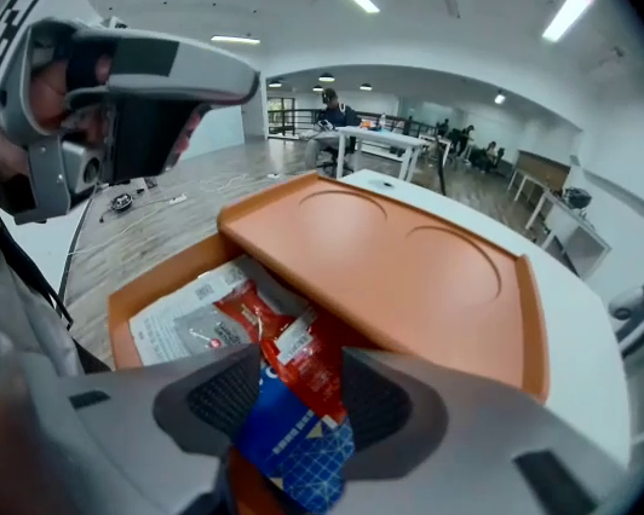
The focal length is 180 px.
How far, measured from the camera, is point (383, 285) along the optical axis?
106 mm

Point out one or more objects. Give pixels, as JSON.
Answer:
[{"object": "blue packet", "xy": [297, 457]}]

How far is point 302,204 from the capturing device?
16.8cm

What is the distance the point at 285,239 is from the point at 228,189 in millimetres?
2477

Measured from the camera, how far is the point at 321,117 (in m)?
2.08

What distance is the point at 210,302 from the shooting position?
0.12 meters

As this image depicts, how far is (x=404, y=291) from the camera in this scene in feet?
0.34

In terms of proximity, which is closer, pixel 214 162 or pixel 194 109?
pixel 194 109

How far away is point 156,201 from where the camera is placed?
6.043ft

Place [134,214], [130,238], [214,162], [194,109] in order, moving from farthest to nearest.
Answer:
1. [214,162]
2. [134,214]
3. [130,238]
4. [194,109]

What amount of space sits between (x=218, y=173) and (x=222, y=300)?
10.818ft

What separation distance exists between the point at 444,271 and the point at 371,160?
4.15 m

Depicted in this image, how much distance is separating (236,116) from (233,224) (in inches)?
241.53

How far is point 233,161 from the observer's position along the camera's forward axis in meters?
3.14

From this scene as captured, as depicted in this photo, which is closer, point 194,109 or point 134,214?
point 194,109

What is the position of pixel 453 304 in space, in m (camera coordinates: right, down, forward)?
(0.081, 0.028, 0.100)

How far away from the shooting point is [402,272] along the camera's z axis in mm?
115

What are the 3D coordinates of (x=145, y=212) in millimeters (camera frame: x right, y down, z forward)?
(-2175, -575, 1642)
